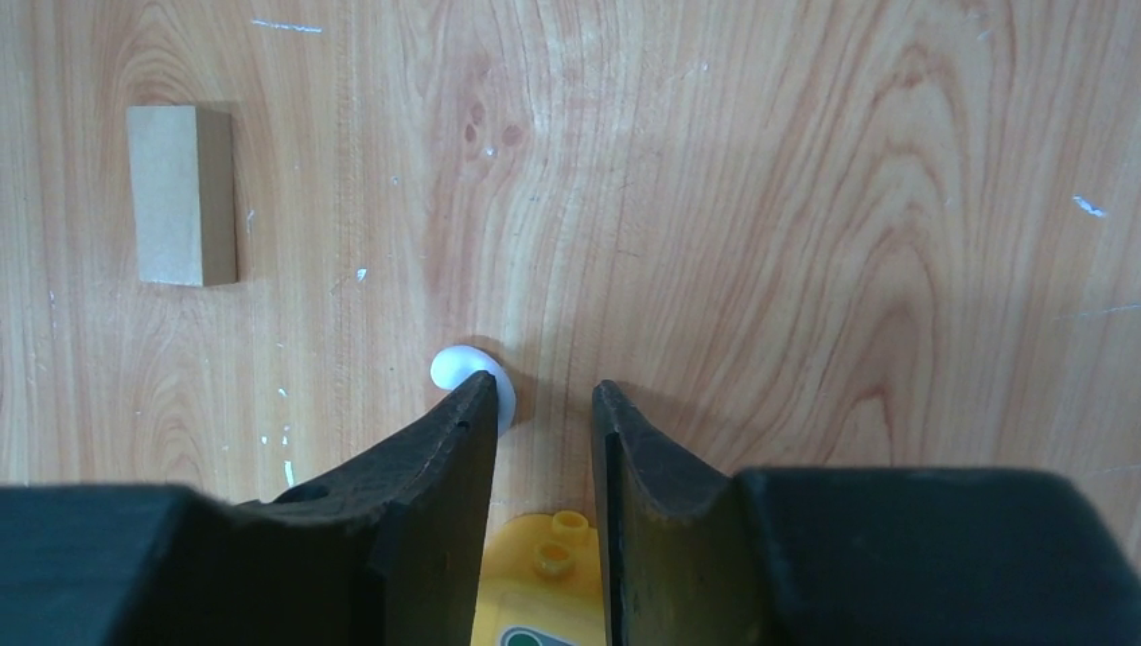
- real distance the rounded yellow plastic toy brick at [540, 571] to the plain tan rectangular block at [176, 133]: 152 millimetres.
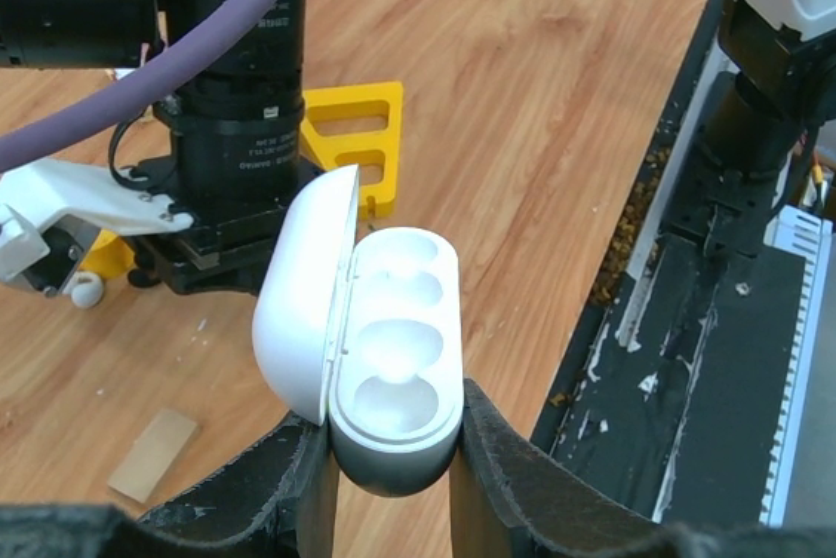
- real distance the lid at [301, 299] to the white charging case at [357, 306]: 19 millimetres.
